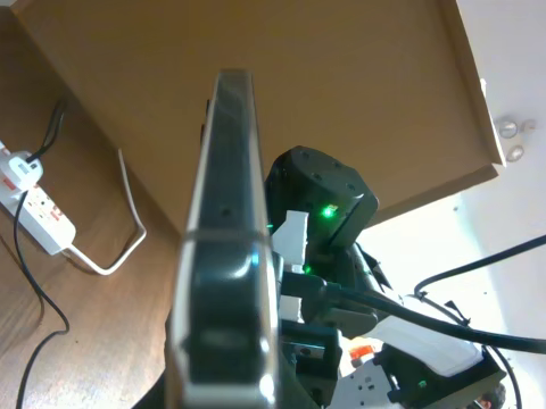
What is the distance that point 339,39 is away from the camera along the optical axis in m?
0.784

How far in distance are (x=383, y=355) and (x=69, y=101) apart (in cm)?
78.3

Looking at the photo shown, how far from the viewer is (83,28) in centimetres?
76.6

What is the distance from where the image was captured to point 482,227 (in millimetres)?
2962

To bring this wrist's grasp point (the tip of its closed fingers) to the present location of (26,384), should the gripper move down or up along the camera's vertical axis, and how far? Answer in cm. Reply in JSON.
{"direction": "down", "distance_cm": 17.3}

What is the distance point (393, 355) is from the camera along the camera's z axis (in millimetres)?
480

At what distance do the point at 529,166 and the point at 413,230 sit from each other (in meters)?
0.930

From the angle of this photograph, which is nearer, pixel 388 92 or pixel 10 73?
pixel 10 73

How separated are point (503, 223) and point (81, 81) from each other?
308.0 cm

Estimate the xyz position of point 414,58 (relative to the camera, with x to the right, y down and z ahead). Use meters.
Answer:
(0.293, -0.306, 0.800)

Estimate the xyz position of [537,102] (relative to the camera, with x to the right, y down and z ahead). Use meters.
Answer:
(1.793, -0.695, 2.686)

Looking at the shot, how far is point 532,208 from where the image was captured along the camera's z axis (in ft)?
9.564

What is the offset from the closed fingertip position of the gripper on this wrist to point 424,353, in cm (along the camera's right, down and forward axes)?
(16.6, 12.1, 30.2)

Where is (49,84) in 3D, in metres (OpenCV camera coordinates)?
(-0.470, -0.253, 0.731)

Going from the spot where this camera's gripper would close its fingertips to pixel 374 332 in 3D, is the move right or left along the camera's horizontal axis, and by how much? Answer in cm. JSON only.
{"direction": "right", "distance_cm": 10.1}

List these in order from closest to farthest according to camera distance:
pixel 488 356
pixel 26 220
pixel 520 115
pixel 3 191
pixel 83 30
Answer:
pixel 488 356 < pixel 3 191 < pixel 26 220 < pixel 83 30 < pixel 520 115

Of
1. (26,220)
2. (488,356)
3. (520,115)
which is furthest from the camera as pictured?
(520,115)

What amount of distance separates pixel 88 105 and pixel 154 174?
22.4cm

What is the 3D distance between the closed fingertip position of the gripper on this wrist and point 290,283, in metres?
0.081

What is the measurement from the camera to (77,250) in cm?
55.6

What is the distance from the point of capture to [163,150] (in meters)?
0.888

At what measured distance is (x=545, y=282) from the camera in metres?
2.948

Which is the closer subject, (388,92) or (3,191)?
(3,191)

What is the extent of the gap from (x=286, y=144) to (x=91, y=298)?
1.758 ft

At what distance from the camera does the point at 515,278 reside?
9.651 ft

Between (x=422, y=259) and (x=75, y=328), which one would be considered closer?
(x=75, y=328)

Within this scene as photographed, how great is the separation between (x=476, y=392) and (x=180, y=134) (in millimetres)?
734
